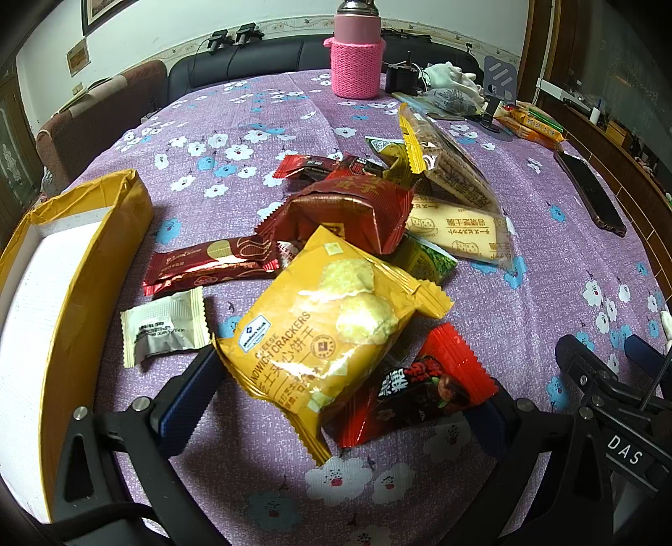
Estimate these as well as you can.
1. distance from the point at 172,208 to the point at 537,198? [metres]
About 0.330 m.
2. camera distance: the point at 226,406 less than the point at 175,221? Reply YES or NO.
YES.
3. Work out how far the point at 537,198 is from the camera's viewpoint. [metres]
About 0.185 m.
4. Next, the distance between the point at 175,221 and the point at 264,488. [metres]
About 0.181 m.
